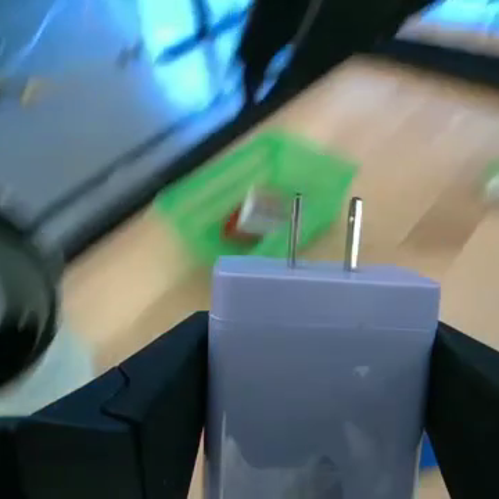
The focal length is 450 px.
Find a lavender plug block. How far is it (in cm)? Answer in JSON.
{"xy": [322, 362], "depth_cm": 8.4}
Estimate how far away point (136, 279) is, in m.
0.412
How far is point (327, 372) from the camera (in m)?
0.084
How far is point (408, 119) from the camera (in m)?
0.552
